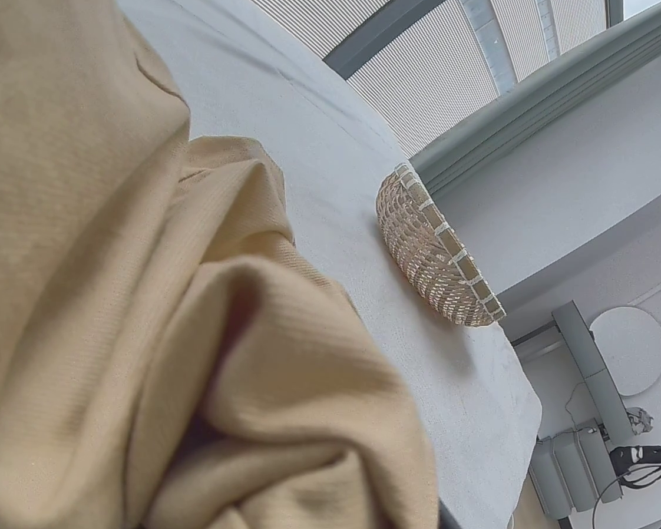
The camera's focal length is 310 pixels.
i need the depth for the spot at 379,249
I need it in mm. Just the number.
385

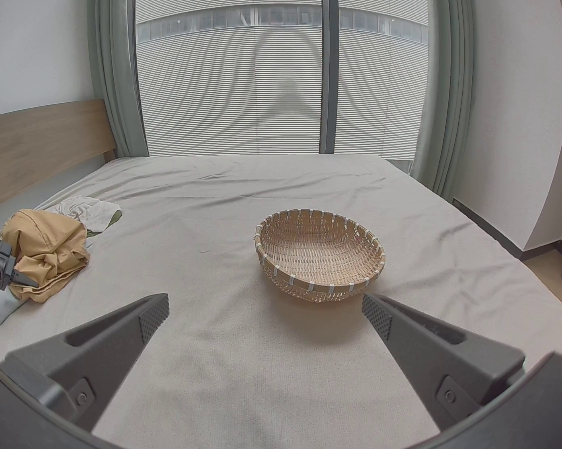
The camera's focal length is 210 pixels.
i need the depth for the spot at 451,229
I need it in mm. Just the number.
577

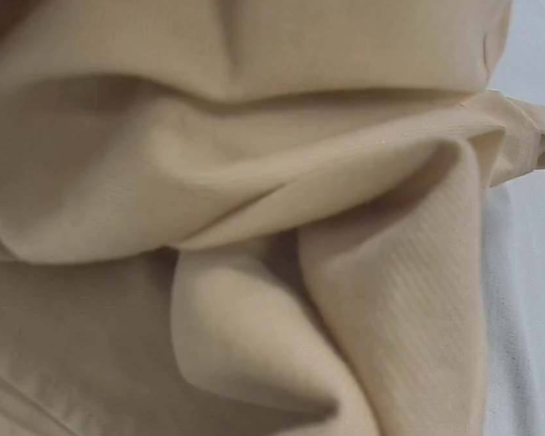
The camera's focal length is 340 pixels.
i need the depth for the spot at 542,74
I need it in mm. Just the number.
248

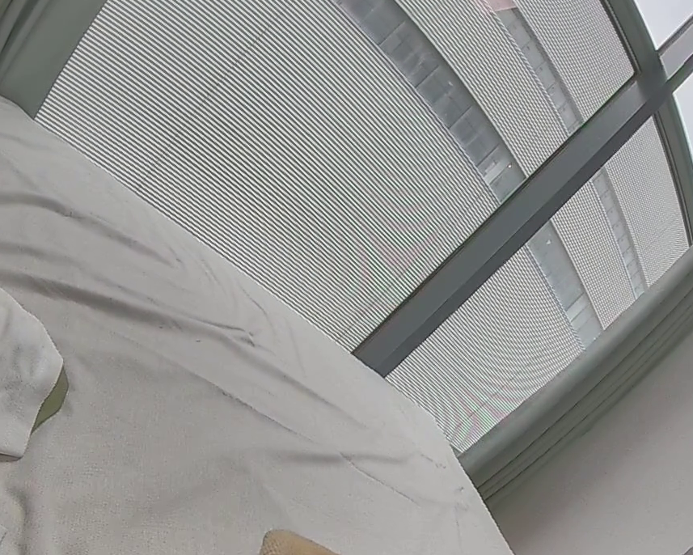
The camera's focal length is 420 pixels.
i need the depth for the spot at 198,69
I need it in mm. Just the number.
1074

